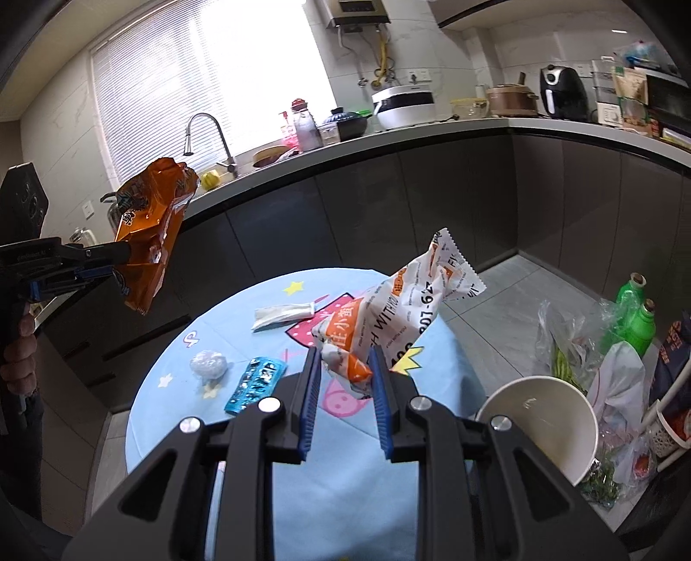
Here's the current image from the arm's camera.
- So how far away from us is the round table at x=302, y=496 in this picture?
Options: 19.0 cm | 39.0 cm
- 19.0 cm
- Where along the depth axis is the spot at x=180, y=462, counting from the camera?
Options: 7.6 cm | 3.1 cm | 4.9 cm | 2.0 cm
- 4.9 cm
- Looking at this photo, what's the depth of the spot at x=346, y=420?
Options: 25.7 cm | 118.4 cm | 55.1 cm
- 25.7 cm
